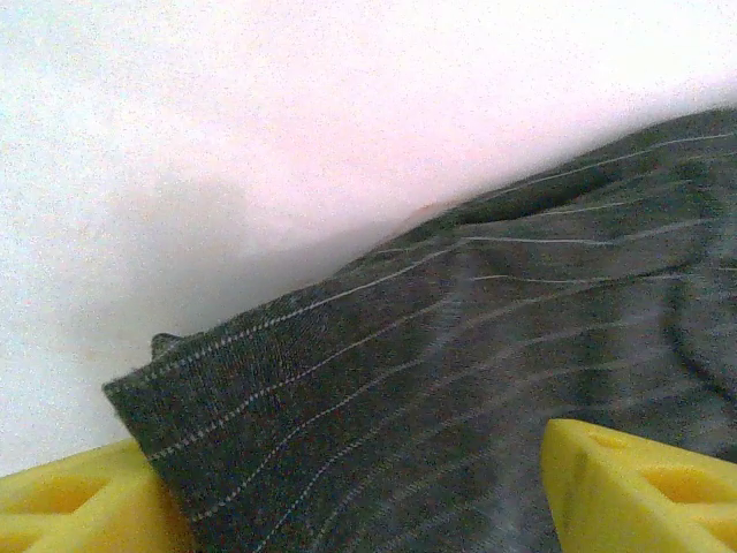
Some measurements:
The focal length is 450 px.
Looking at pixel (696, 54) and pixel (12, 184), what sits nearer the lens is pixel (12, 184).
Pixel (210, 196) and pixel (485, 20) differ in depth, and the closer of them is pixel (210, 196).
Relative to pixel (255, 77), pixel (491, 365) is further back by 0.03 metres.
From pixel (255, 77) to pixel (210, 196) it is 0.03 metres.
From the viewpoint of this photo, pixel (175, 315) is 0.12 metres away.
